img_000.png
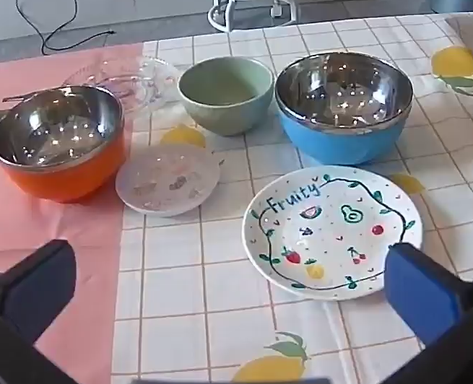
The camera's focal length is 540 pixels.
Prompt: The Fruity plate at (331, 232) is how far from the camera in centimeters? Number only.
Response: 42.7

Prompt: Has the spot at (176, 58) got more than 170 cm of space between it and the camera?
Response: no

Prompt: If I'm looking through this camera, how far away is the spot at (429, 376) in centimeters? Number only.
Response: 6.7

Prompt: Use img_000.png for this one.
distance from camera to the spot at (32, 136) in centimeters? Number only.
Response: 48.5

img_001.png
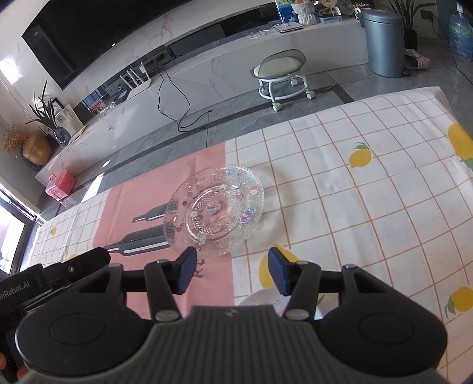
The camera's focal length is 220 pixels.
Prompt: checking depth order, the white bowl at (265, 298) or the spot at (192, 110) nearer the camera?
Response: white bowl at (265, 298)

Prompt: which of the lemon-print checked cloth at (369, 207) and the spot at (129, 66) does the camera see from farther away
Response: spot at (129, 66)

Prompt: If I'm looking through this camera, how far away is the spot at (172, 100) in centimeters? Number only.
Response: 124.7

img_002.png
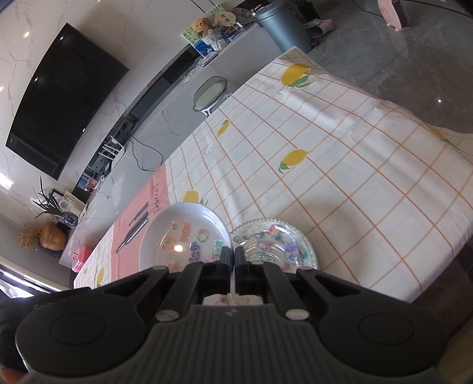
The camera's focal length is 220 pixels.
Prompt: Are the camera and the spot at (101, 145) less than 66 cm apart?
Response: no

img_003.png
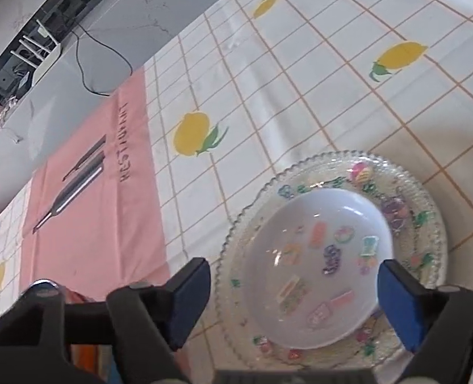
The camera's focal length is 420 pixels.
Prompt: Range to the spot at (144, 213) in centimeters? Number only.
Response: 40.3

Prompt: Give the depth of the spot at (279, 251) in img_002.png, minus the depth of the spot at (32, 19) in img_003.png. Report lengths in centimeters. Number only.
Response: -133.2

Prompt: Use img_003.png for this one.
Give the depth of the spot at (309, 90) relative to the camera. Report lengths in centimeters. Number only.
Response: 34.3

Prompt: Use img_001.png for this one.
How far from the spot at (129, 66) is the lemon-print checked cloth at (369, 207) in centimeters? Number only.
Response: 162.9

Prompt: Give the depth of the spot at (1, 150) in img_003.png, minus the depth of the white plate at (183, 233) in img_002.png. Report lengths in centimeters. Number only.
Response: 152.5

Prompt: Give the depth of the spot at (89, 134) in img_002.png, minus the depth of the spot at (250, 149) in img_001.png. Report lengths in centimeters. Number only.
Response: 116.5

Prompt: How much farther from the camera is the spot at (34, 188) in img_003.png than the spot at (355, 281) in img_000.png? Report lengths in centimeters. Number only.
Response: 27.0

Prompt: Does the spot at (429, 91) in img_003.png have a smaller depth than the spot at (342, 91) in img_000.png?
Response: yes

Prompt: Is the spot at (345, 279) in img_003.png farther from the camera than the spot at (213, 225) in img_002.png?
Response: yes

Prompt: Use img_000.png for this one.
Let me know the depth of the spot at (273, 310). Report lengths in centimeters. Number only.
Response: 38.5

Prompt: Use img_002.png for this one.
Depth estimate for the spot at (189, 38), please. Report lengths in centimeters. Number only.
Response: 127.1

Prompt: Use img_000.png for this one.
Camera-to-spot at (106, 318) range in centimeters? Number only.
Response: 39.0

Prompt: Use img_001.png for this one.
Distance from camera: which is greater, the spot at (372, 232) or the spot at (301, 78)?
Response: spot at (301, 78)

